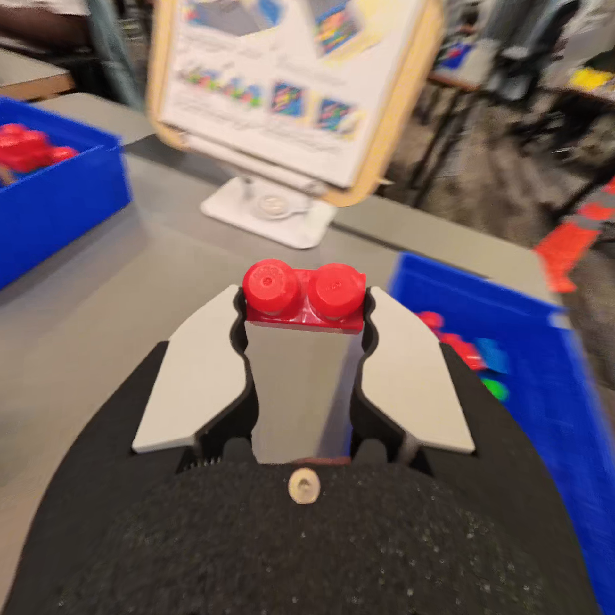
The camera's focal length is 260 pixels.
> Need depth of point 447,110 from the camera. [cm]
192.5 centimeters
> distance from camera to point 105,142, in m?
0.397 meters
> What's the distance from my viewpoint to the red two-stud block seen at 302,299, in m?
0.135 meters
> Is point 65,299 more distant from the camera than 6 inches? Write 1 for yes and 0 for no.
1
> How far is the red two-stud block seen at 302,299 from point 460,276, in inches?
11.4 inches
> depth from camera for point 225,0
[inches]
12.2 inches
